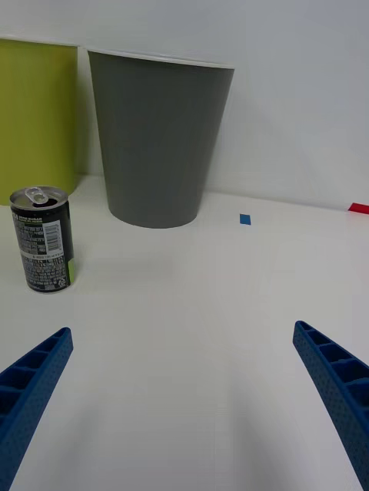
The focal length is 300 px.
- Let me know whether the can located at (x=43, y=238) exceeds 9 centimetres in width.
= no
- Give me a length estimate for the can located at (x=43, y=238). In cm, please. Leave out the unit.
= 11.0
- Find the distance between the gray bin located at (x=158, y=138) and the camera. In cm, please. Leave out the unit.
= 38.5
